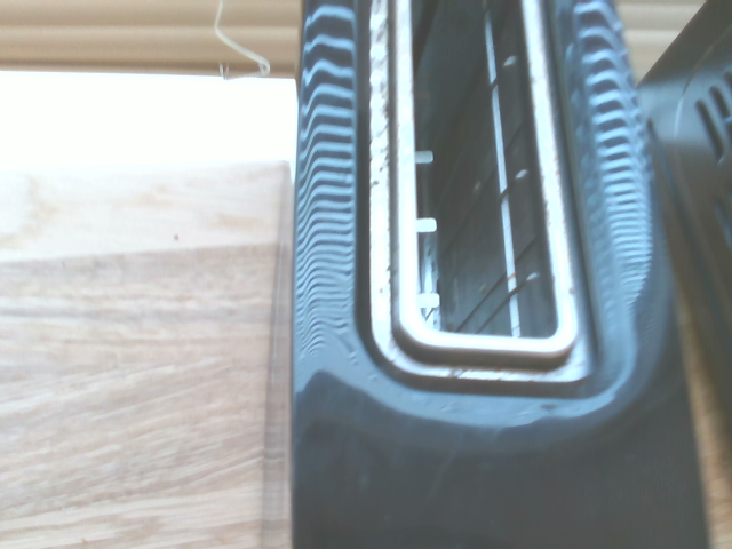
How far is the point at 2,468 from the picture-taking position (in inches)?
9.95
